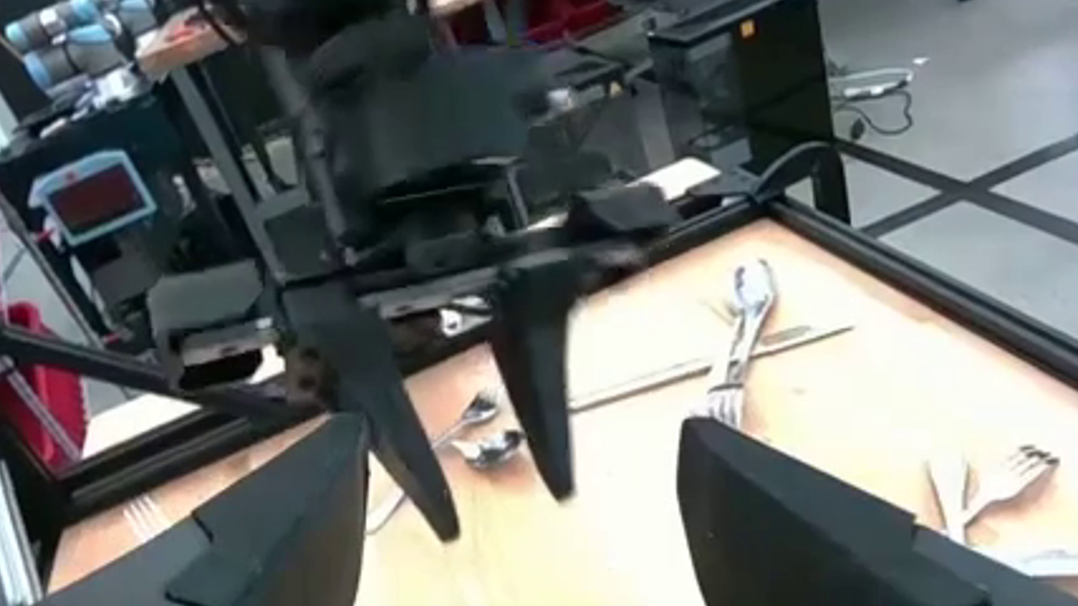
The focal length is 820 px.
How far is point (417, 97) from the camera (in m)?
0.240
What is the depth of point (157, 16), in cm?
333.5
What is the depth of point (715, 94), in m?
2.527
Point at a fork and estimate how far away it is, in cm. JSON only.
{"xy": [140, 513], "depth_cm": 71.2}
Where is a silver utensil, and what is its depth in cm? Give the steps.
Location: (1028, 465)
Edge pixels: (962, 512), (1047, 452)
Span in the image = √((1047 - 962)² + (512 - 452)²) = 104 px
True span ≈ 6.1 cm
Depth = focal length × true span / span in the image = 820 × 6.1 / 104 = 48.1 cm
